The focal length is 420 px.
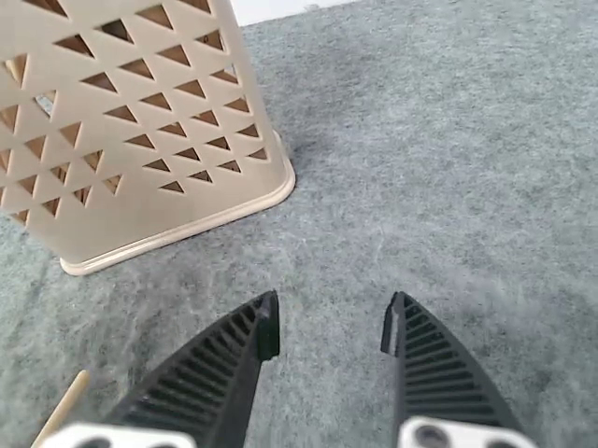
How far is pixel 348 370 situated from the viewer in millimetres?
176

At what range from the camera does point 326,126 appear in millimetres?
279

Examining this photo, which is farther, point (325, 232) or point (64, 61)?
point (325, 232)

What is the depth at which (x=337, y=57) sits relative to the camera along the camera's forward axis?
1.081 ft

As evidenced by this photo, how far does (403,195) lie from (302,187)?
60mm

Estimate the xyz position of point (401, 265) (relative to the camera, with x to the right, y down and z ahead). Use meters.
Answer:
(0.044, 0.020, 0.201)

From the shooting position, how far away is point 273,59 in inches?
13.81

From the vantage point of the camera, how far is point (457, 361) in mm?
95

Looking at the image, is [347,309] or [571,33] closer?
[347,309]

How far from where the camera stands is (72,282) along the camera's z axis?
0.245 metres

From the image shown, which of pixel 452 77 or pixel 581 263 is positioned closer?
pixel 581 263

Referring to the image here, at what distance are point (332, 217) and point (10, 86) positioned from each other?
0.156 m

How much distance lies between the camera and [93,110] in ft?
0.617

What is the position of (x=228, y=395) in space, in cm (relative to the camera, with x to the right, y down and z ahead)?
(-1.7, 3.7, 9.1)

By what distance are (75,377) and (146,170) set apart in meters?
0.108

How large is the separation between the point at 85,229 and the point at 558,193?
0.247 m

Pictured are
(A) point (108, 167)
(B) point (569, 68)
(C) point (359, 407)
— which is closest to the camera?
(C) point (359, 407)

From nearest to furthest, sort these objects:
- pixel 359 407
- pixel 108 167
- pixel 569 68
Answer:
pixel 359 407 → pixel 108 167 → pixel 569 68

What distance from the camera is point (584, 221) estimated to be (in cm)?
19.4

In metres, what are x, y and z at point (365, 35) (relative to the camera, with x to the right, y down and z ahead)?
(0.046, -0.152, 0.340)

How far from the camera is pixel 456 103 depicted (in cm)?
26.3

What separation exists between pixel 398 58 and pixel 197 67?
17.5 centimetres

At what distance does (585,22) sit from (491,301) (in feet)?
0.764
